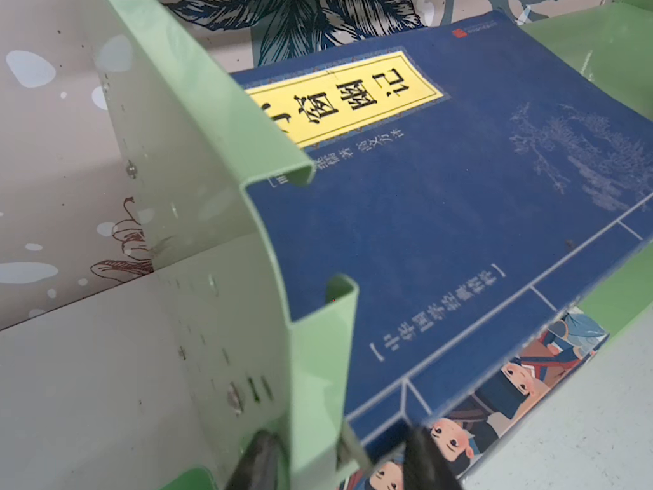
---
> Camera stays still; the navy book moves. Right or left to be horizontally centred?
left
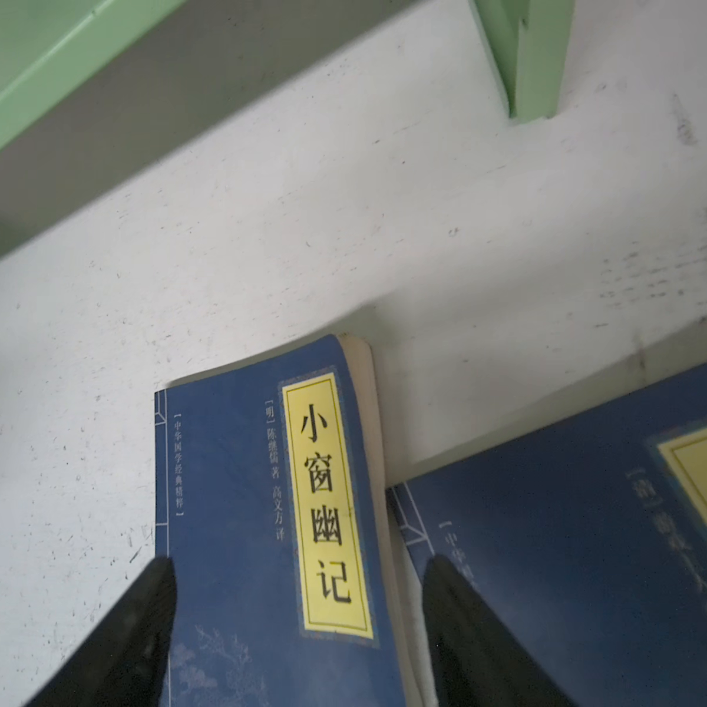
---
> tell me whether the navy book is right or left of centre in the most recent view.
left
